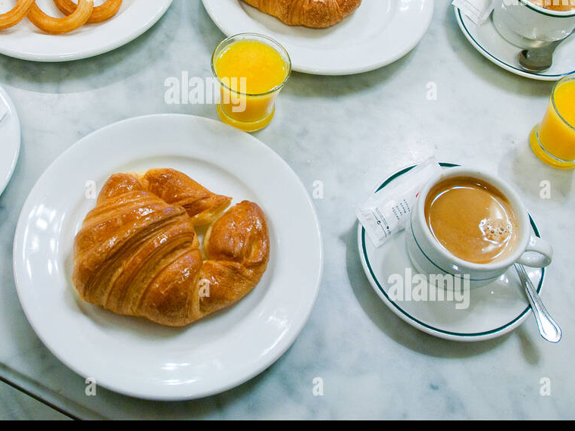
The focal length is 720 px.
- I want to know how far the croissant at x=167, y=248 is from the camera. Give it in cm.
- That's 51.9 cm.
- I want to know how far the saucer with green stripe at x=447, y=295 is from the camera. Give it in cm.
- That's 54.6 cm.
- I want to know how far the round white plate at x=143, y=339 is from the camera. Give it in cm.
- That's 52.8 cm.
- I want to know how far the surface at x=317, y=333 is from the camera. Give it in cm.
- That's 54.7 cm.
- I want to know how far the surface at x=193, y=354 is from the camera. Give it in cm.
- That's 51.6 cm.
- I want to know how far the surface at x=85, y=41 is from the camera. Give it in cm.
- That's 67.4 cm.
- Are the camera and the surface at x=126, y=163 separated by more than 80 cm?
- no
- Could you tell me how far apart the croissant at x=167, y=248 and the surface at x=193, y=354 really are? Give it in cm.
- Looks like 7.8 cm.
